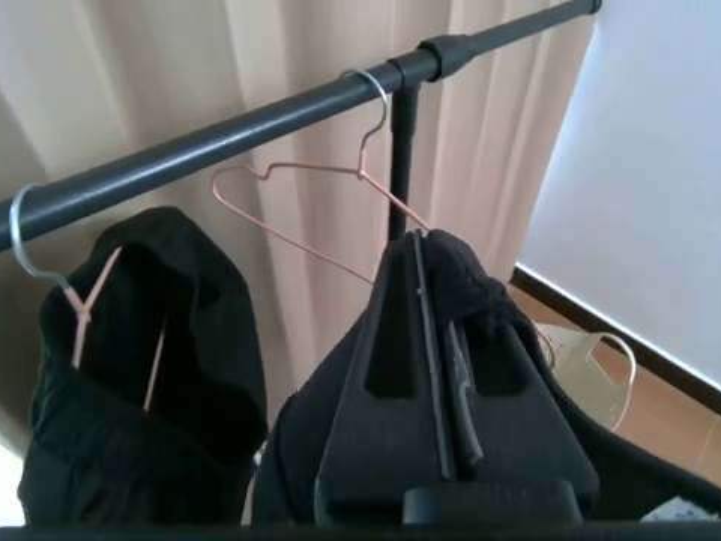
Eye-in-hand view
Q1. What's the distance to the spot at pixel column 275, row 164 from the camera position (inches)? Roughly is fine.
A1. 25 inches

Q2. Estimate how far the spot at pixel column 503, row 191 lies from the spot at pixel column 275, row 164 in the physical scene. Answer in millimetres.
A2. 797 millimetres

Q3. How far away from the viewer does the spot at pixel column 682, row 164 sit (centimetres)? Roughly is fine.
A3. 114 centimetres

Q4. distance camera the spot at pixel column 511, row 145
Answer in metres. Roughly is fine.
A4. 1.15 metres

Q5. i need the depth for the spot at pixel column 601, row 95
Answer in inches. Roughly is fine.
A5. 47 inches

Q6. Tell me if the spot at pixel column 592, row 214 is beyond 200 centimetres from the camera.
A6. No

